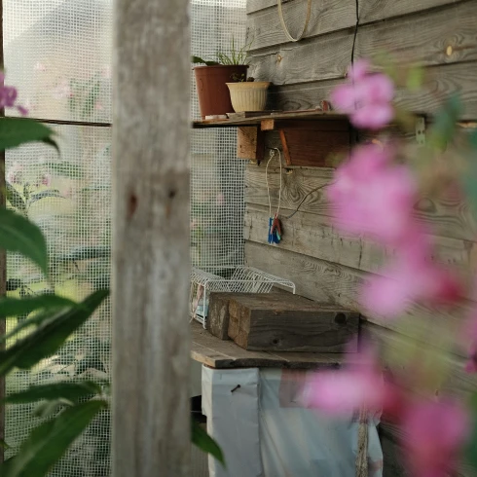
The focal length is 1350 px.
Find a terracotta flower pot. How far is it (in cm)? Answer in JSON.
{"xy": [216, 88], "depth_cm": 421.2}
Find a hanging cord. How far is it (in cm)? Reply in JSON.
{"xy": [268, 182], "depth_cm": 432.8}
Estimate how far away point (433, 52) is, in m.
3.495
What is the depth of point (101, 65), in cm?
416.6
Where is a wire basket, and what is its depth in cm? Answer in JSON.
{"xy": [229, 285], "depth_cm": 435.0}
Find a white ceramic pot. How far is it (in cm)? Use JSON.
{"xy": [248, 95], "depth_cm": 413.9}
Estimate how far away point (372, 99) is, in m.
2.461
